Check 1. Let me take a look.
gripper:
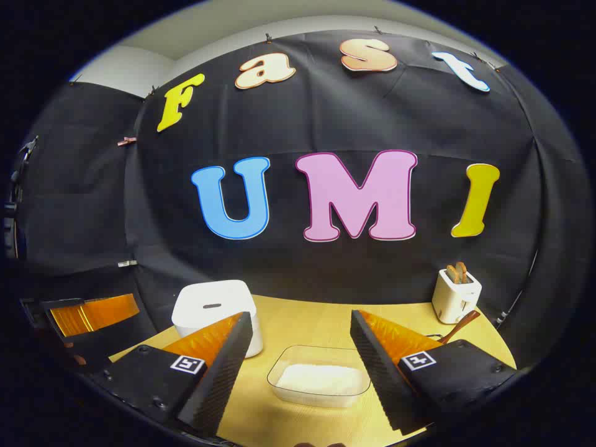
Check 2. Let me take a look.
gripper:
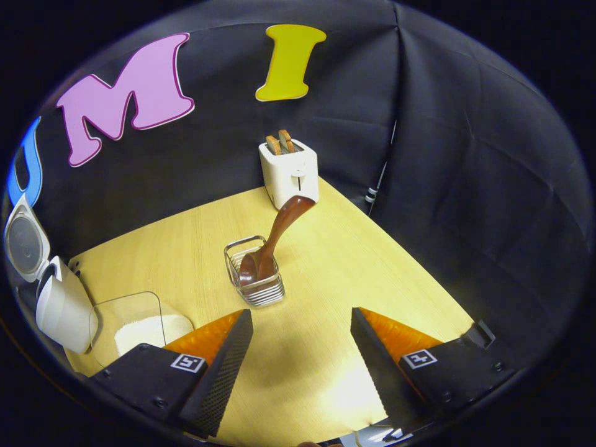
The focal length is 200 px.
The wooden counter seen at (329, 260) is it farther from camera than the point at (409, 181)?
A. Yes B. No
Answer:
B. No
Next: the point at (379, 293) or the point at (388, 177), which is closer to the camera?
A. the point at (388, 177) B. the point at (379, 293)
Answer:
B. the point at (379, 293)
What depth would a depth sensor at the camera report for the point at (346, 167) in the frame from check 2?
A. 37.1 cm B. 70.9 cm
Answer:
B. 70.9 cm
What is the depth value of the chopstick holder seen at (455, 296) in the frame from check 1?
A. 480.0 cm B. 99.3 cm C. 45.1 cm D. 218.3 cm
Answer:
C. 45.1 cm
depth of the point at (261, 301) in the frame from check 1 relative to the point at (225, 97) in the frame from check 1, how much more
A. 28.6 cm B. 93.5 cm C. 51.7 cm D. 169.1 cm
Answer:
A. 28.6 cm
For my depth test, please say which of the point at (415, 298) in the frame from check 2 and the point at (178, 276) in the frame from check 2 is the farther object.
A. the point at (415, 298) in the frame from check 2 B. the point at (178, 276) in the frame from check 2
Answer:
B. the point at (178, 276) in the frame from check 2
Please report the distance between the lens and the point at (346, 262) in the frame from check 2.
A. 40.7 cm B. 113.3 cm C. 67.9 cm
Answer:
A. 40.7 cm
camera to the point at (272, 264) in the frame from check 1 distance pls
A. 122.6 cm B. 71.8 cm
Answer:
B. 71.8 cm
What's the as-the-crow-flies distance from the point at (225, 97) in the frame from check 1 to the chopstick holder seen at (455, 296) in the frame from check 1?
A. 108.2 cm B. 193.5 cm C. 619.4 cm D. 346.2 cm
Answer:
A. 108.2 cm
